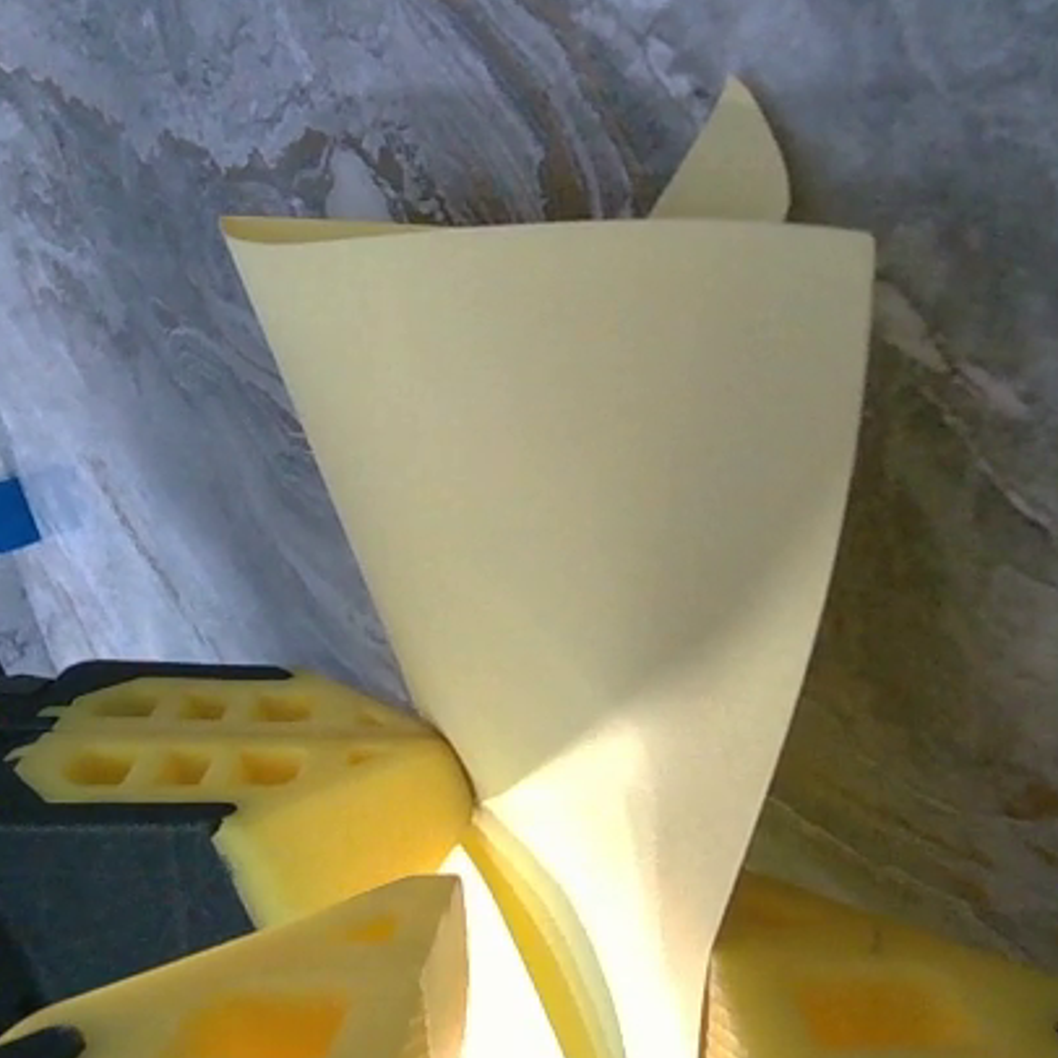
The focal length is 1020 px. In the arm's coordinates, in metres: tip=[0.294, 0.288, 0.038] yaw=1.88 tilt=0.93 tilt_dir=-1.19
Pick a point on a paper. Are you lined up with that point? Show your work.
Paper: at (582, 431)
Where the gripper would land if lowered straight down: (697, 835)
Offset right in the image ≈ -0.016 m
Offset up in the image ≈ 0.038 m
Image right, in the arm's axes = (cos(yaw), sin(yaw)) = (cos(1.88), sin(1.88)) = (-0.304, 0.953)
Image up, in the arm's axes = (-sin(yaw), cos(yaw)) = (-0.953, -0.304)
Move = offset right × image right + offset up × image up = -0.016 × (-0.304, 0.953) + 0.038 × (-0.953, -0.304) = (-0.031, -0.027) m
New position = tip + move = (0.294, 0.288) + (-0.031, -0.027) = (0.263, 0.261) m
Length of the move = √((-0.031)² + (-0.027)²) = 0.041 m
Lined up (within 0.02 m)? 0.041 ≥ 0.02, so no
